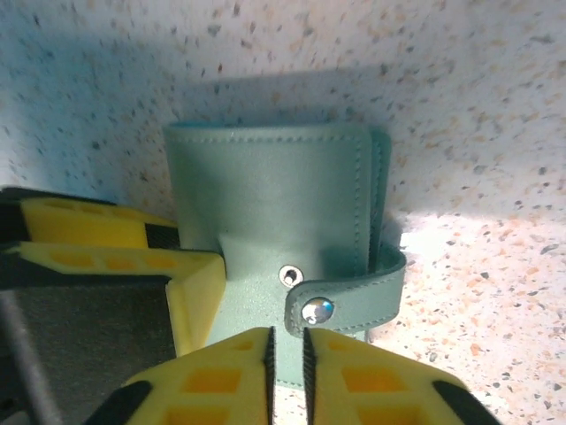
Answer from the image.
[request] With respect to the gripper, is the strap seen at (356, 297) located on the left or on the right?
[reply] right
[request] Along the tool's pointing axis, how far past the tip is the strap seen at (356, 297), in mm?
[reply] around 21 millimetres
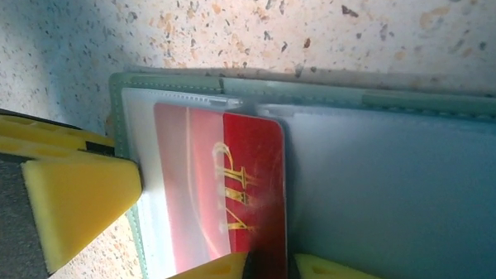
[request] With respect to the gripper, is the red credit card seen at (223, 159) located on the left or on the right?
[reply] left
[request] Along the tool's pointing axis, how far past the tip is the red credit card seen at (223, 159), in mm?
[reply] around 14 millimetres
